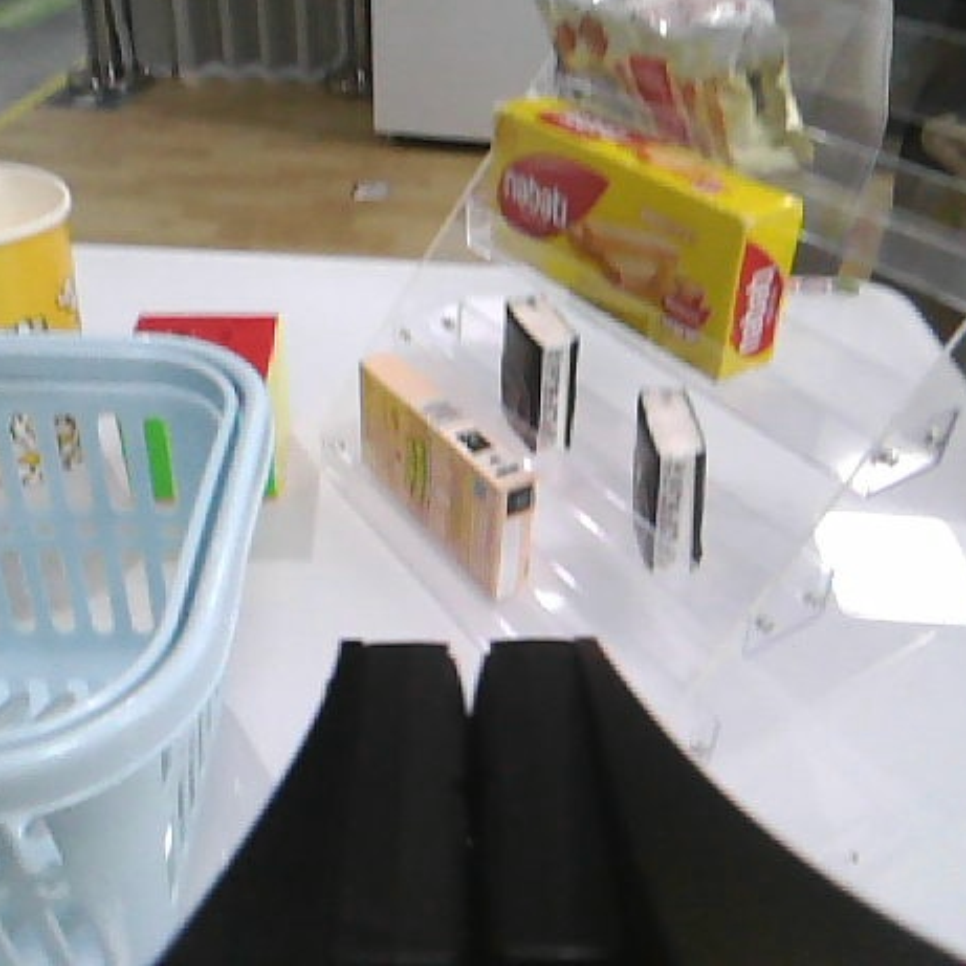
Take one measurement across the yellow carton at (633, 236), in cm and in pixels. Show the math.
Actual size ≈ 8.9 cm
Edge pixels: (603, 308), (673, 144)
Size in the image = √((673 − 603)² + (308 − 144)²) = 178 px
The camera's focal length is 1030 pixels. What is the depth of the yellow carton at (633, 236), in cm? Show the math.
Depth = focal length × actual size / size in the image = 1030 × 8.9 / 178 = 51.5 cm
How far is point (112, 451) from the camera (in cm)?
46.8
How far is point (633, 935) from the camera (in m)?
0.074
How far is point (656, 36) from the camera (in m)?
0.499
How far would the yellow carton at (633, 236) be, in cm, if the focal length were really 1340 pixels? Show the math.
Depth = focal length × actual size / size in the image = 1340 × 8.9 / 178 = 67.0 cm
